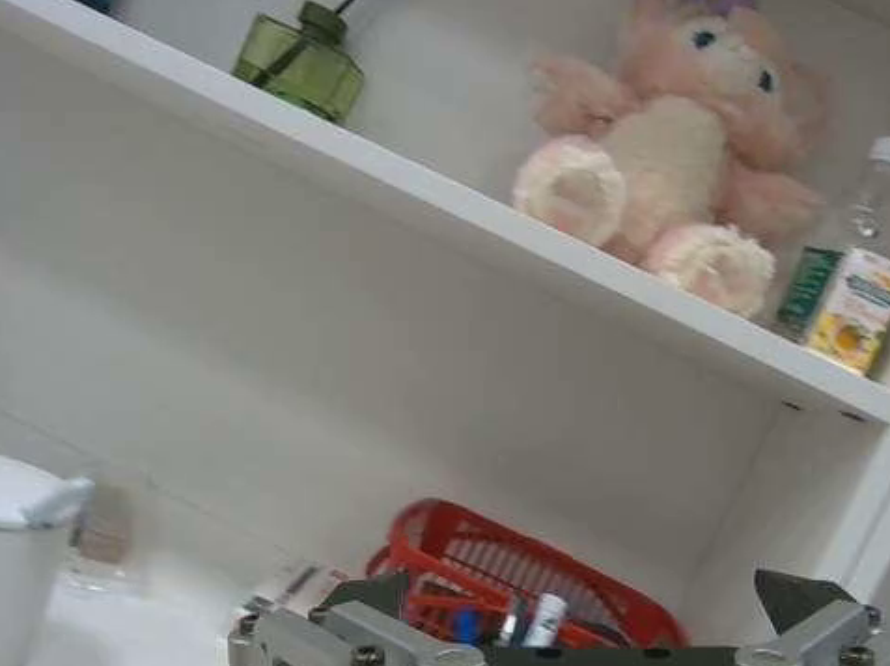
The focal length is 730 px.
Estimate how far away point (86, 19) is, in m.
0.430
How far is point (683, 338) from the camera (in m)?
0.505
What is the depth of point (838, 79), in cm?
63.8
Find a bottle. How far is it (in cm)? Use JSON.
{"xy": [303, 66], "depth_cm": 62.1}
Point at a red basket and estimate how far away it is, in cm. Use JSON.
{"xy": [456, 536], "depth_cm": 66.6}
